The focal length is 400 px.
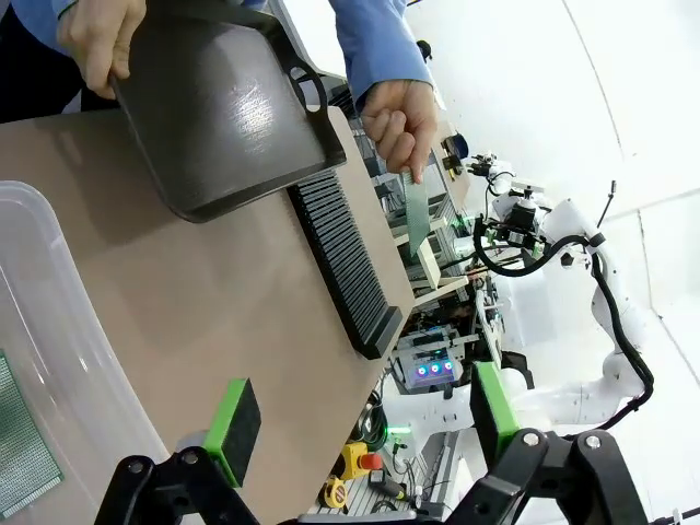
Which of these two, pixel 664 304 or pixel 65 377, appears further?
pixel 664 304

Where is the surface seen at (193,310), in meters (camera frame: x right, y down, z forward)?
(-0.183, 0.049, 0.437)

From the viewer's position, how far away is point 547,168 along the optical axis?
375.4cm

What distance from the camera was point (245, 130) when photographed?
18.37 inches

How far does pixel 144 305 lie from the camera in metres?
0.38

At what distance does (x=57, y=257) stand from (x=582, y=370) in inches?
173.28

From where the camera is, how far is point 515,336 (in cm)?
271.1

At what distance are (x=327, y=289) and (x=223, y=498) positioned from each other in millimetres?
633

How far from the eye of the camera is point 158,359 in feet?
1.23

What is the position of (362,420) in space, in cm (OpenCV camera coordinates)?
(3.2, 37.8, 93.8)

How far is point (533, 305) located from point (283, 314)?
2.45m

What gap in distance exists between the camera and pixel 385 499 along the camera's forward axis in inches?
37.50

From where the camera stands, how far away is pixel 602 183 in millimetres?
3582

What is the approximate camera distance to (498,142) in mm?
3824

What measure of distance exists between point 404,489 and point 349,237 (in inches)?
29.24

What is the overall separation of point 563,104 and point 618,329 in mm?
3589

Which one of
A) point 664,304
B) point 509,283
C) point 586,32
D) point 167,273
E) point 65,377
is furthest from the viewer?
point 664,304

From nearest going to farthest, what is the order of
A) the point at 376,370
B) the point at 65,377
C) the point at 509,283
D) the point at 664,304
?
the point at 65,377, the point at 376,370, the point at 509,283, the point at 664,304

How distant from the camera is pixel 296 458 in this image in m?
0.52

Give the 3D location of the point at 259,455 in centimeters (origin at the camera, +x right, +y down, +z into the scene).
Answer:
(-11.5, 23.9, 46.0)

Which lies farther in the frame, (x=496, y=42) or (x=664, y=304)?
(x=664, y=304)

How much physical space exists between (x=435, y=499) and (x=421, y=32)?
13.263 ft

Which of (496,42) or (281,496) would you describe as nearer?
(281,496)
